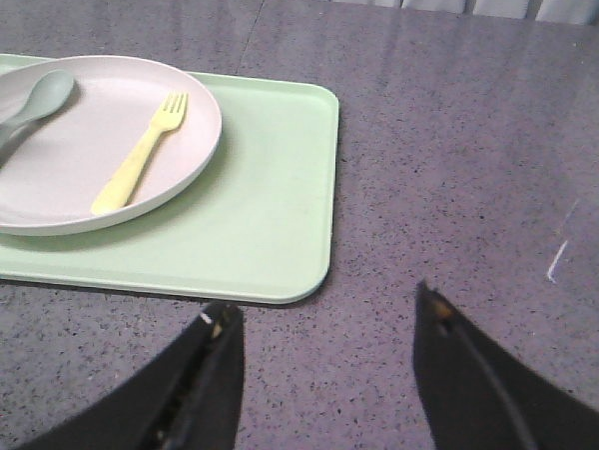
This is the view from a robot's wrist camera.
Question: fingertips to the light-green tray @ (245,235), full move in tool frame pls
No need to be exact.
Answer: It's 6 cm to the left, 8 cm down and 23 cm forward.

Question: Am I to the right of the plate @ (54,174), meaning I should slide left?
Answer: Yes

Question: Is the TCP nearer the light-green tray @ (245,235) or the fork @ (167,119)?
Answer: Nearer: the light-green tray

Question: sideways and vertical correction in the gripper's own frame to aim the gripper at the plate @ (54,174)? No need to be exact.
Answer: The sideways and vertical offset from the gripper's axis to the plate @ (54,174) is 21 cm to the left and 5 cm down.

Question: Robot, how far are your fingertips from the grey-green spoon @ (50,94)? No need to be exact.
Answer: That's about 44 cm.

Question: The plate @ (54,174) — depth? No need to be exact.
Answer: Depth: 39 cm.

